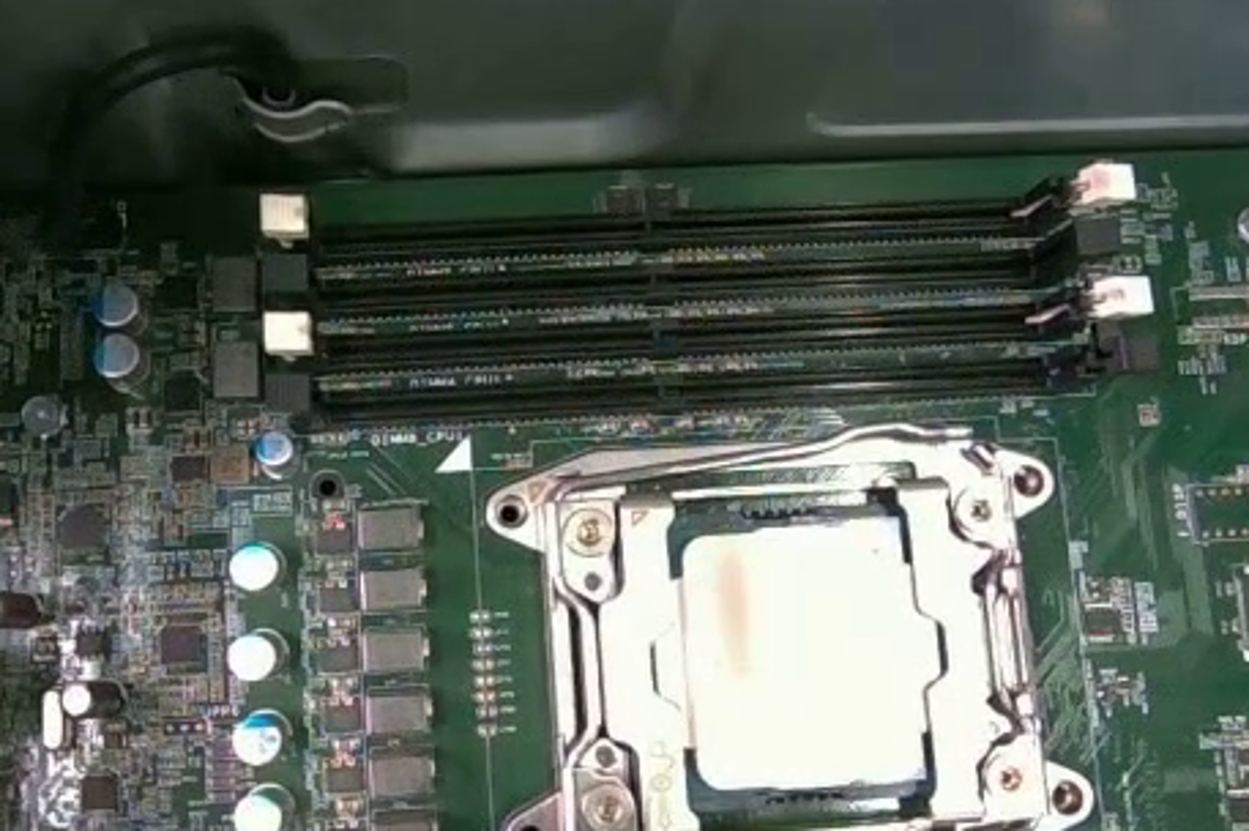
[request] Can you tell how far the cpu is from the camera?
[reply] 18.2 centimetres.
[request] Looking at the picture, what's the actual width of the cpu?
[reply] 4.4 centimetres.
